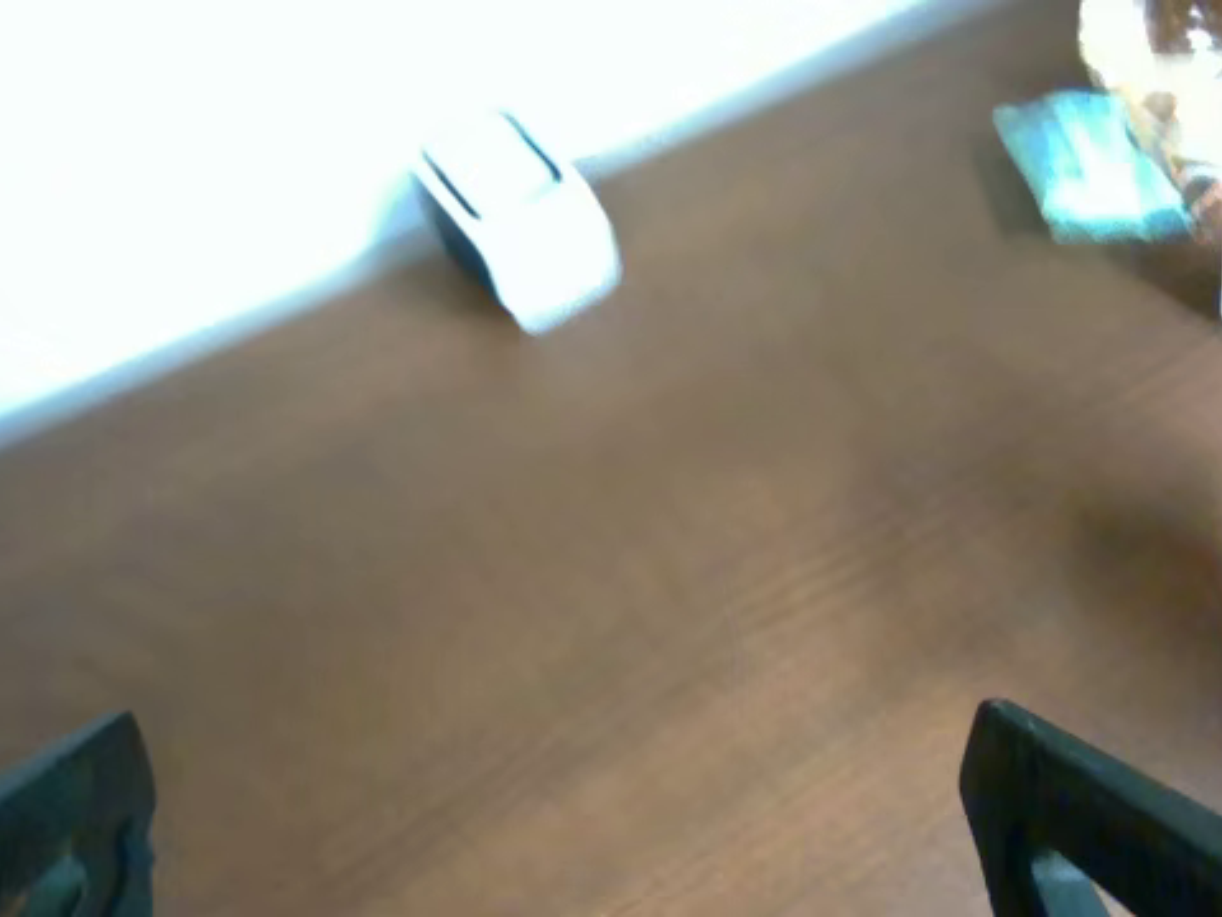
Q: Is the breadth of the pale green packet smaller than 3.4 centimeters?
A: No
